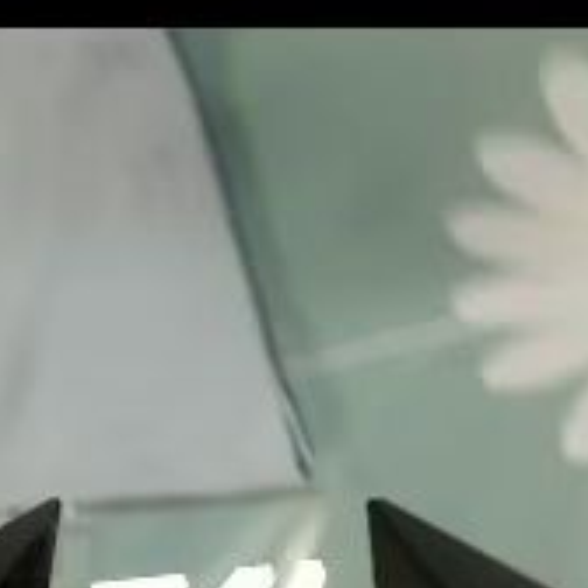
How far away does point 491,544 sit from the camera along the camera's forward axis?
9.59 inches

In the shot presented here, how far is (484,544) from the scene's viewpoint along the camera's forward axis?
24.4 cm

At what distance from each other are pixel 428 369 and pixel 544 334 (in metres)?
0.03

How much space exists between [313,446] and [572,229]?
0.10m

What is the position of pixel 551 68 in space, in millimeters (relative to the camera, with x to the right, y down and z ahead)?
(58, -51, 197)

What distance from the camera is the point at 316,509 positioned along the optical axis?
26.5 cm

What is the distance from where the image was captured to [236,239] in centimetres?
24.4

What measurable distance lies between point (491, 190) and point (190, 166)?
0.09 meters

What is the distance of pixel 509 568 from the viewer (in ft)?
0.50

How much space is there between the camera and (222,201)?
0.24 metres

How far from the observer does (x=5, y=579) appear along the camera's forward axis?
0.15 m

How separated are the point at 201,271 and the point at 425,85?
87mm

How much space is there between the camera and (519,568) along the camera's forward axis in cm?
24.2

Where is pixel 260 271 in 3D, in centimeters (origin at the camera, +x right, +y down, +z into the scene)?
(-1.0, -0.7, 24.4)

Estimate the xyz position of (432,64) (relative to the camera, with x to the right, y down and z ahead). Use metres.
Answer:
(0.034, -0.056, 0.209)

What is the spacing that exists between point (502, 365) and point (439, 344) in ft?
0.06

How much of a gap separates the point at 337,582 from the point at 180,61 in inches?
6.95

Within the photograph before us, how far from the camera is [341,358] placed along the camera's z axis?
243 mm
